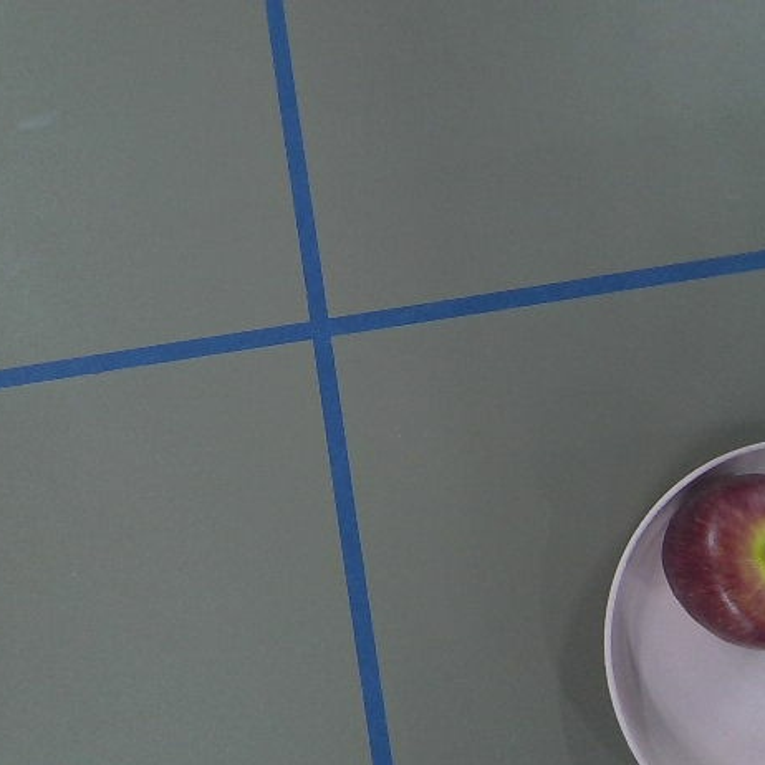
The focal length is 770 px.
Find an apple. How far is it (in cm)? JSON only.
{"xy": [759, 555], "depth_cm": 32.9}
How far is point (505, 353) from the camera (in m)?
0.415
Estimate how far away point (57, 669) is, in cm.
40.4
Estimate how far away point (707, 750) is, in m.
0.383
